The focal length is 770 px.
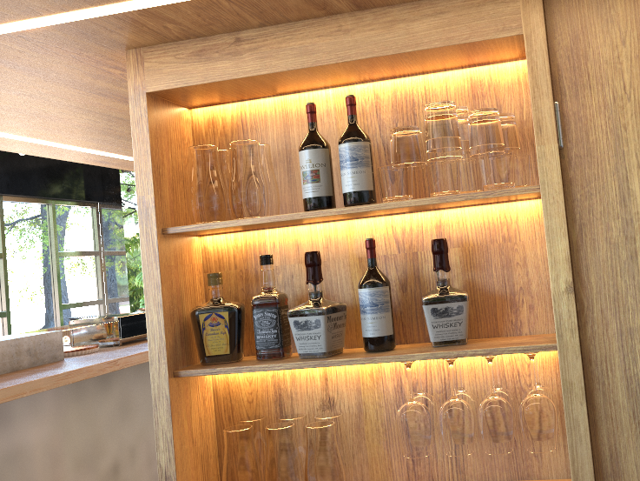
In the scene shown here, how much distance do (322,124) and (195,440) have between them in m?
0.94

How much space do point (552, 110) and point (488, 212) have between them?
38 centimetres

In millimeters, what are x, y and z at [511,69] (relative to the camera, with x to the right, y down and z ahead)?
(518, -464, 2034)

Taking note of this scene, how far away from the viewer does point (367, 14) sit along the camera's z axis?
6.29ft

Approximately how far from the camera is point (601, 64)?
5.77ft

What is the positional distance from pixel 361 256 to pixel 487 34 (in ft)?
2.31

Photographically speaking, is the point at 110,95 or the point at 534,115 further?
the point at 110,95

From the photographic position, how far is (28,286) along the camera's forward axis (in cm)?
1021

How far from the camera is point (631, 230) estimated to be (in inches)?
68.4

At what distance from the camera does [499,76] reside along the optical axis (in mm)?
2046

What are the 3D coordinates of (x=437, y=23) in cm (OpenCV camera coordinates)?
(29, -53, 186)

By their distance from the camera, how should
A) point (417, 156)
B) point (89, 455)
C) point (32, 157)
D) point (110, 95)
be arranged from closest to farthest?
point (417, 156) → point (110, 95) → point (89, 455) → point (32, 157)

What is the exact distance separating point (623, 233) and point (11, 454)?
10.1 feet

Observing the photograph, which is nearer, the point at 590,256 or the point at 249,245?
the point at 590,256

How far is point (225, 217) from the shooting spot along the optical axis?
212 centimetres

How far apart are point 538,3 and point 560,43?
107mm

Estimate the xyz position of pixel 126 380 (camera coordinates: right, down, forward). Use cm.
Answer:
(-111, 81, 466)

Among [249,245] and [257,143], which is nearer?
[257,143]

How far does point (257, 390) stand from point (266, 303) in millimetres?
313

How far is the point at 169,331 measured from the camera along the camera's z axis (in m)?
2.12

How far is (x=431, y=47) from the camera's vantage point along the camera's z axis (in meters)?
1.87

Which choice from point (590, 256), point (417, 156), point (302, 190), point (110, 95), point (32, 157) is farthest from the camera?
point (32, 157)

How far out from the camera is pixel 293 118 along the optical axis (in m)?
2.24
